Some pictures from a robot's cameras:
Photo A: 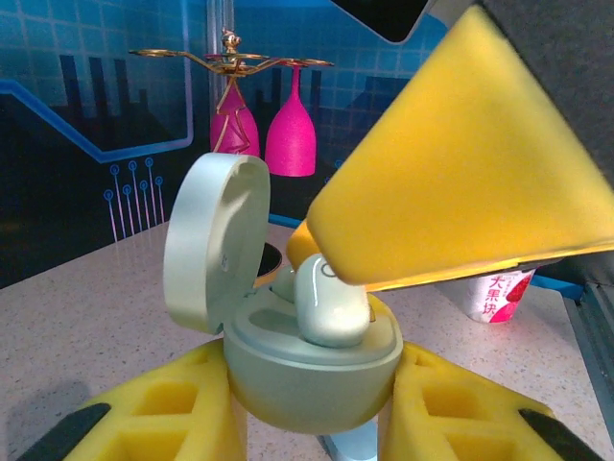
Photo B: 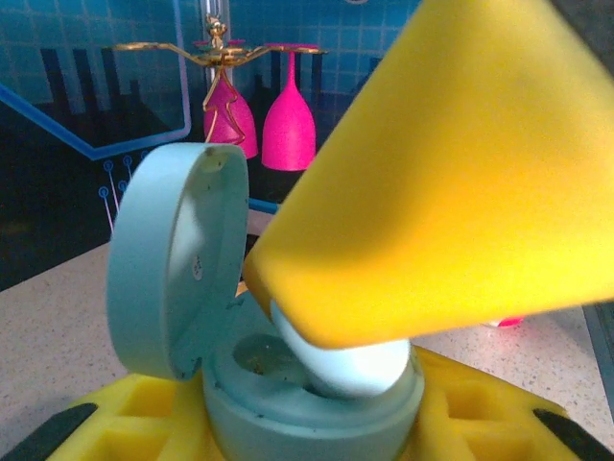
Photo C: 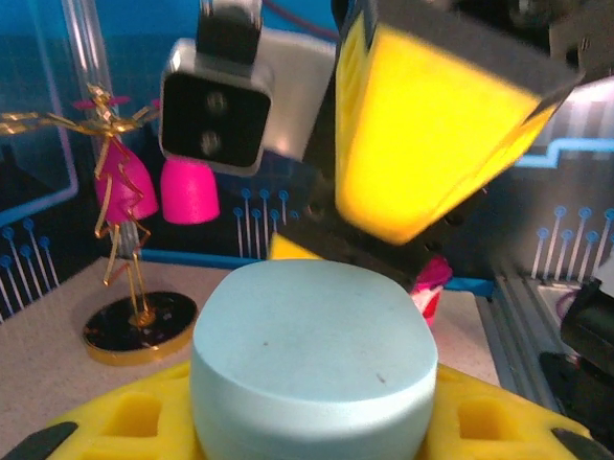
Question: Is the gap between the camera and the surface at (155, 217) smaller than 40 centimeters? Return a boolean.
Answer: False

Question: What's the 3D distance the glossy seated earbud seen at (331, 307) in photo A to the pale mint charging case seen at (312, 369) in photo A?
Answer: approx 1.1 centimeters

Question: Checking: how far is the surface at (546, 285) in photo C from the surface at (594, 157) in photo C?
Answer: Close to 21.4 centimeters.

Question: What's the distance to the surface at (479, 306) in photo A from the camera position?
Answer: Roughly 48.0 centimeters.

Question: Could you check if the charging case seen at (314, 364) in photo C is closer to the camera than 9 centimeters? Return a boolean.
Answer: True

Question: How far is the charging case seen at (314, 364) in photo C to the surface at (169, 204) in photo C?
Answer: Approximately 57.4 centimeters.

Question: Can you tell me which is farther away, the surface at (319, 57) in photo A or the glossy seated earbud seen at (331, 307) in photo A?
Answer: My answer is the surface at (319, 57) in photo A.

